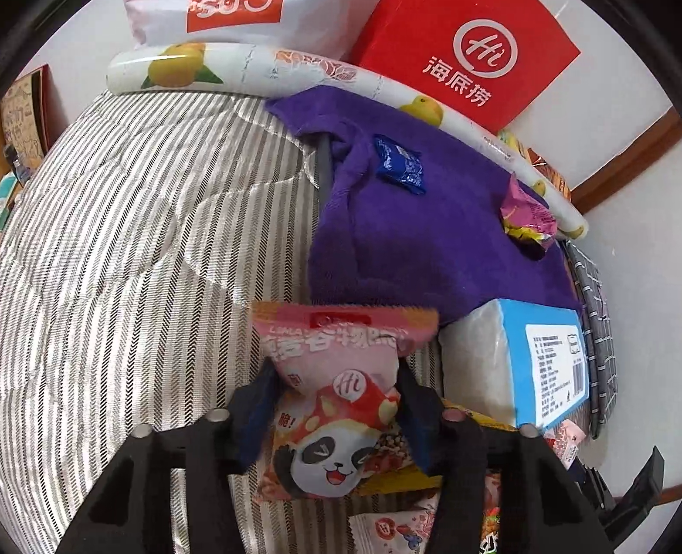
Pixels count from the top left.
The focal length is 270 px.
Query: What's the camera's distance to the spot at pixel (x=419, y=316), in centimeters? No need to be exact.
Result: roughly 11 centimetres
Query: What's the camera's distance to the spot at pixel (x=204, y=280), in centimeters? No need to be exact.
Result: roughly 13 centimetres
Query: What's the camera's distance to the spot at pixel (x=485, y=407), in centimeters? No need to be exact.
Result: roughly 12 centimetres
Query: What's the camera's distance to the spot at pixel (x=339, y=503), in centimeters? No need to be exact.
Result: roughly 10 centimetres
